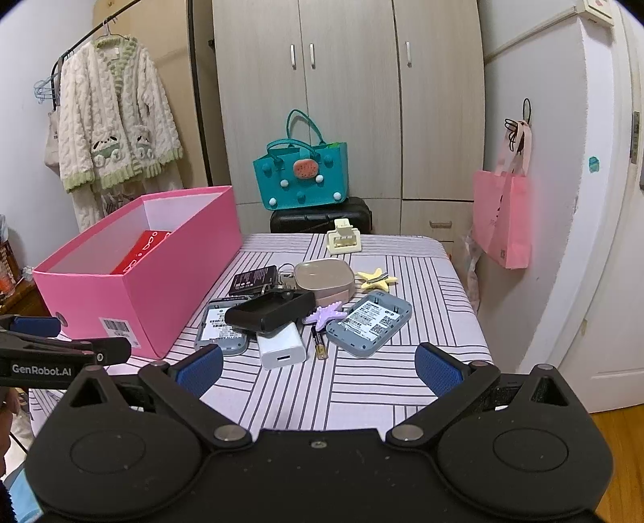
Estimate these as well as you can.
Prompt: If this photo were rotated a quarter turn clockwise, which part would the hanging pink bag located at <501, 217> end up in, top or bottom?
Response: Bottom.

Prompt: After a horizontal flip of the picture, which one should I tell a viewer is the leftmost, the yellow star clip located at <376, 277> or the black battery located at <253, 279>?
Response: The yellow star clip.

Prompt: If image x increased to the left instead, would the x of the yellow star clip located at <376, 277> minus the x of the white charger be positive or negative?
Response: Negative.

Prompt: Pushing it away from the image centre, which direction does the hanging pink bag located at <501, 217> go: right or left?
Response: Right.

